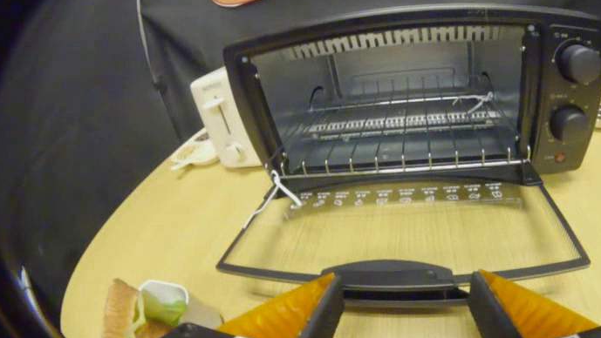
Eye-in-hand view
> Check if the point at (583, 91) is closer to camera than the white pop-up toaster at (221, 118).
Yes.
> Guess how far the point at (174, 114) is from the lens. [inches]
38.7 inches.
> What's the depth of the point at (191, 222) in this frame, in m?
0.381 meters.
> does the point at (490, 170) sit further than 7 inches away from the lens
Yes.
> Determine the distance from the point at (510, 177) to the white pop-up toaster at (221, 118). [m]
0.372 meters.
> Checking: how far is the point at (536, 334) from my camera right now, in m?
0.056 meters.
